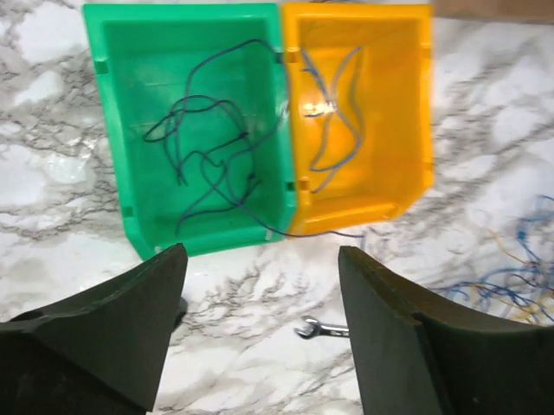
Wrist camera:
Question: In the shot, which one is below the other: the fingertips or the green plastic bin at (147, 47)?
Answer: the fingertips

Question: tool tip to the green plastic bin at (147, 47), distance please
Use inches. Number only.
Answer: 7.8

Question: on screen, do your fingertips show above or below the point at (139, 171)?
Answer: below

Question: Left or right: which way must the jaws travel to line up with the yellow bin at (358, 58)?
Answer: right

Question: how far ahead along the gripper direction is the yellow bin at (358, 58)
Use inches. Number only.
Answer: 9.3

